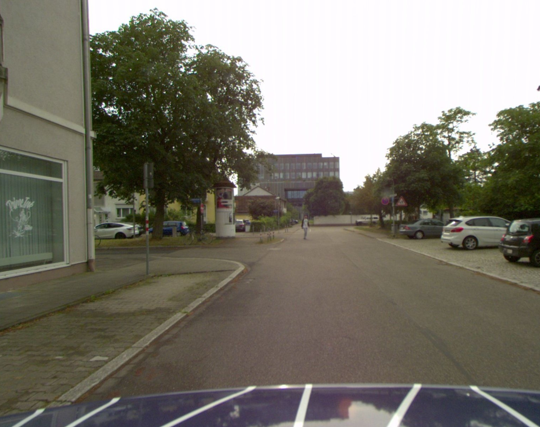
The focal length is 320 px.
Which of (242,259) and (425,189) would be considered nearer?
(242,259)

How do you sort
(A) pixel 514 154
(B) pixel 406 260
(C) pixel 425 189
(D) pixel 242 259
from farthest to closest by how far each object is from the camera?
(C) pixel 425 189, (A) pixel 514 154, (D) pixel 242 259, (B) pixel 406 260

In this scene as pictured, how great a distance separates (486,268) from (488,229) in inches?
195

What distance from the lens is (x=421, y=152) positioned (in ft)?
79.4

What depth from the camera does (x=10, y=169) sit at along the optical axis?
7.98 m

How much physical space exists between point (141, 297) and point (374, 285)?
209 inches

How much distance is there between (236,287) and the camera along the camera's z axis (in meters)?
8.34

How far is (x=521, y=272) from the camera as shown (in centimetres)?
856

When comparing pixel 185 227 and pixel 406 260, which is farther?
pixel 185 227

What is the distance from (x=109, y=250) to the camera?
19.8 m

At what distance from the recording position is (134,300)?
7065mm

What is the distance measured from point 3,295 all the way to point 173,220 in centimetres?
3564

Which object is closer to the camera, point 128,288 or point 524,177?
point 128,288

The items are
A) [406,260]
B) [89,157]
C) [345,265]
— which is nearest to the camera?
[89,157]

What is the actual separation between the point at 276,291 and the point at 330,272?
9.10ft

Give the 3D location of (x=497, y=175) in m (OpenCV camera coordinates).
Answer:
(13.46, -2.22, 17.48)

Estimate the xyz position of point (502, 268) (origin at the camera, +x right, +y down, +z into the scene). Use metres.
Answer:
(7.56, 1.76, 9.49)

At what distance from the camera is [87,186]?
9.61m

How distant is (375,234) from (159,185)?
59.1 feet

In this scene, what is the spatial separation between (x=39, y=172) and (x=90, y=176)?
1.29 metres

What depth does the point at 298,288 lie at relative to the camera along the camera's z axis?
761cm

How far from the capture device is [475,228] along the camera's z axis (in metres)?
13.7

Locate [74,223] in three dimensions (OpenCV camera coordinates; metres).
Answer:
(-5.07, 0.29, 9.26)
